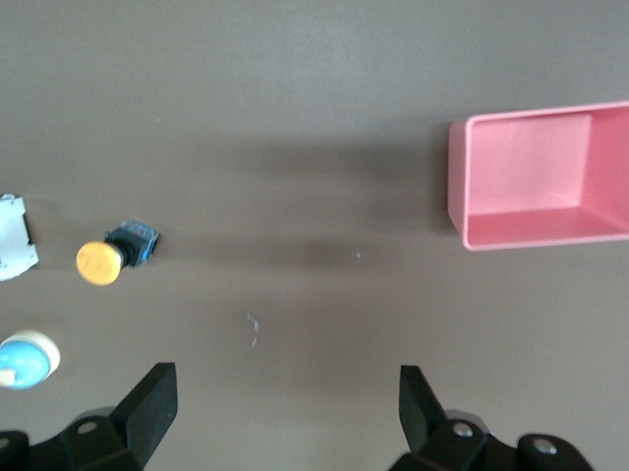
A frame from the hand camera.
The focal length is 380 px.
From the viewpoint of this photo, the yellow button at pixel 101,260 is 325 mm away.
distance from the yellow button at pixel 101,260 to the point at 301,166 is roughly 197 mm
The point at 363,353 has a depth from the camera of 441 mm.
